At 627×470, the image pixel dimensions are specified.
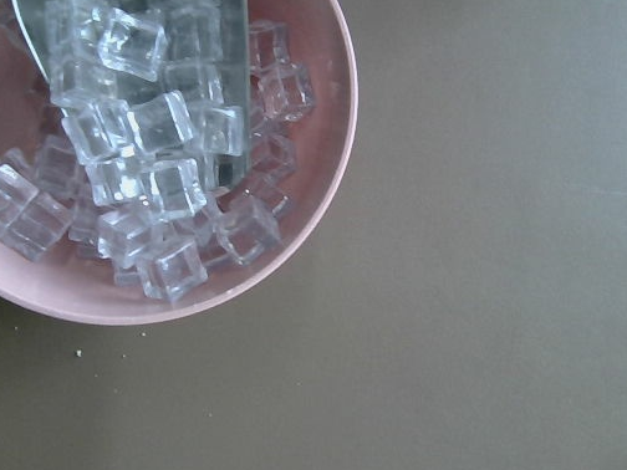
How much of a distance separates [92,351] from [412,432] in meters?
0.196

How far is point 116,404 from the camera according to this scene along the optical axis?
325 mm

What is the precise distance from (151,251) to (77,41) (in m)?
0.096

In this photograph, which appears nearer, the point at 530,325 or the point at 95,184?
the point at 95,184

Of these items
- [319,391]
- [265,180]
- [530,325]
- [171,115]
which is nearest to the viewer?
[171,115]

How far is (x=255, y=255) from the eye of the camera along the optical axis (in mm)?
265

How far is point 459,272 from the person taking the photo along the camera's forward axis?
1.188 ft

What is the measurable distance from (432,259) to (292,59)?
0.149 metres

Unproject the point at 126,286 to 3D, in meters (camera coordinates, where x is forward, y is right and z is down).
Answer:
(0.275, -0.091, 0.025)

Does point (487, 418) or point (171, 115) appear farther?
point (487, 418)

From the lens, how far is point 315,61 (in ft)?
0.932

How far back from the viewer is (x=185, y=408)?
332 millimetres

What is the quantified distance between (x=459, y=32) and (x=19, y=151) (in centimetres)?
26.7

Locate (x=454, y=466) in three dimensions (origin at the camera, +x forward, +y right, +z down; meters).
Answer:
(0.359, 0.086, 0.142)

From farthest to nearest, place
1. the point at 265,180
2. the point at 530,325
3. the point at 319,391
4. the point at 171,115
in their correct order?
the point at 530,325 > the point at 319,391 > the point at 265,180 > the point at 171,115

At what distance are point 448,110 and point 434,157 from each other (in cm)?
3.1

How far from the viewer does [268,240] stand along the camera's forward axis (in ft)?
0.863

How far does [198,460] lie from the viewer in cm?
33.3

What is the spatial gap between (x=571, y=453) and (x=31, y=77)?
1.277 ft

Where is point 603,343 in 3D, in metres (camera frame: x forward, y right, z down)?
(0.378, 0.185, 0.069)

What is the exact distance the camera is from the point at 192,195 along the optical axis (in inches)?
9.78

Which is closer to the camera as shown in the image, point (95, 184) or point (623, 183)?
point (95, 184)

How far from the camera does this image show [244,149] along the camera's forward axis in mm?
257
